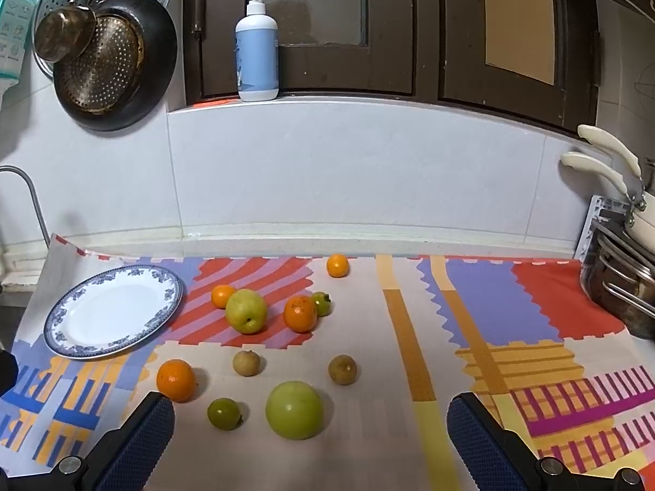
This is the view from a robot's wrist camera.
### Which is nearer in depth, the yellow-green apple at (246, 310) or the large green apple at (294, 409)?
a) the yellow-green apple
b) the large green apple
b

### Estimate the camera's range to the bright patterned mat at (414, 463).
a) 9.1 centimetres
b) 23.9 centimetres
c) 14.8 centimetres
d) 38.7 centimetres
b

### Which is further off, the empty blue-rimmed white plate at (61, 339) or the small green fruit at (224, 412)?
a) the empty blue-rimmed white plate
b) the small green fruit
a

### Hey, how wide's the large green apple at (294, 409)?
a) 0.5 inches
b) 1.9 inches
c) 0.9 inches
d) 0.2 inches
b

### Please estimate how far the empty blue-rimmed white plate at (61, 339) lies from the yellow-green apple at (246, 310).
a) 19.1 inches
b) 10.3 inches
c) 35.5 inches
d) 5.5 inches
b

